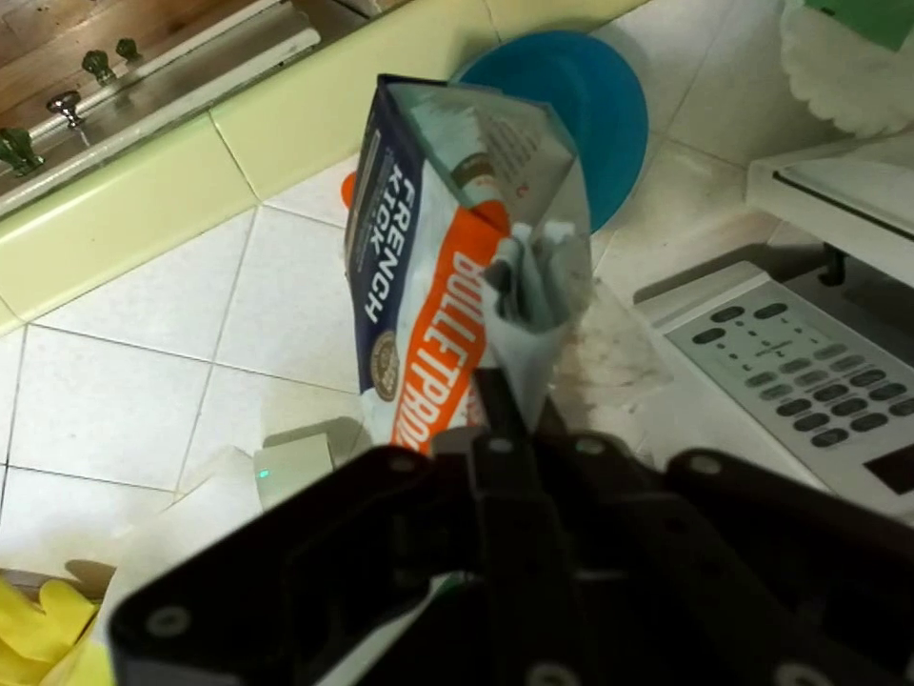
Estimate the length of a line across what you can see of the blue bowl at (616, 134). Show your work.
True span ≈ 9.9 cm
Opposite edges: (512, 40), (638, 178)
Span in pixels = √((638 - 512)² + (178 - 40)²) = 187 px
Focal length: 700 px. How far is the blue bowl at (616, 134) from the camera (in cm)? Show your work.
Distance from the camera = focal length · true span / span in pixels = 700 · 9.9 / 187 = 37.1 cm
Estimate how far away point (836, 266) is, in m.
0.379
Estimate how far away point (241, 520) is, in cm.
49.2
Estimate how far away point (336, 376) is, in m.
0.460
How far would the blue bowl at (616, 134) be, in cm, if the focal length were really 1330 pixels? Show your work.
Distance from the camera = focal length · true span / span in pixels = 1330 · 9.9 / 187 = 70.4 cm
